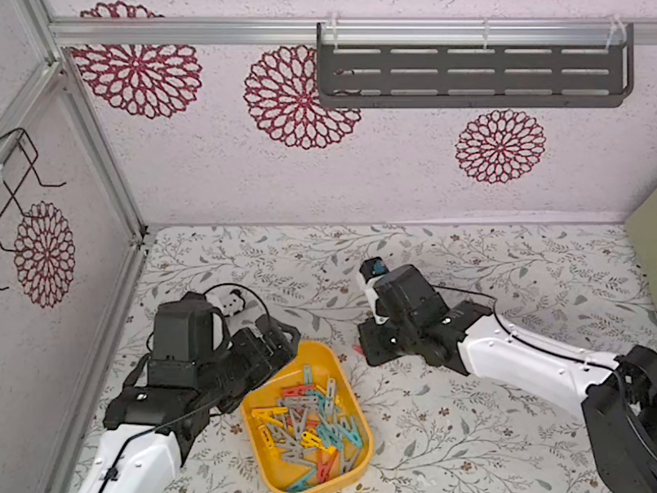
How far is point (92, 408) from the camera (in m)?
1.002
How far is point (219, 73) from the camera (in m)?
1.020
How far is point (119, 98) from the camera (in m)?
1.054
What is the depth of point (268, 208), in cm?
125.5
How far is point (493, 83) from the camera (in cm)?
95.4
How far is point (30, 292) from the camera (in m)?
0.939
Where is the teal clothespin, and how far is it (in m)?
(330, 428), 0.940 m
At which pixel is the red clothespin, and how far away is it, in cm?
(326, 463), 91.3 cm
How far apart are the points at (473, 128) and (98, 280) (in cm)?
75.9
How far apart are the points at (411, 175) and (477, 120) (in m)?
0.173
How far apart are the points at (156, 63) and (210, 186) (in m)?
0.265
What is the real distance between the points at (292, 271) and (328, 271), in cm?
7.0
